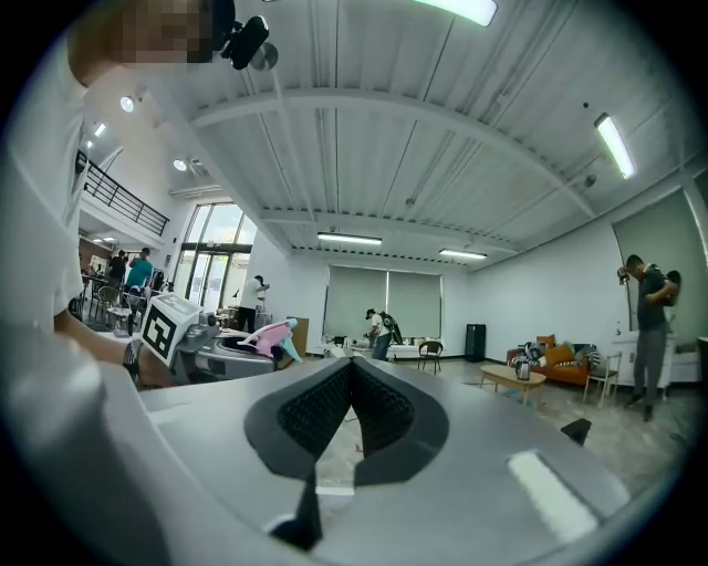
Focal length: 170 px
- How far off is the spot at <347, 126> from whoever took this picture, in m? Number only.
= 1.29
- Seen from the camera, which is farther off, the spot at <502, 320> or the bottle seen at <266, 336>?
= spot at <502, 320>
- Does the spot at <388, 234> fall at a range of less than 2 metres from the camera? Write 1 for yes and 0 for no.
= 0
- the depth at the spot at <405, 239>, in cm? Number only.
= 365
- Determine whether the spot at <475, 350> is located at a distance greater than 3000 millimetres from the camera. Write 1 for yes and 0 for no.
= 1
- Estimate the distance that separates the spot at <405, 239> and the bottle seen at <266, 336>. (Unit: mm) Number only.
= 3792
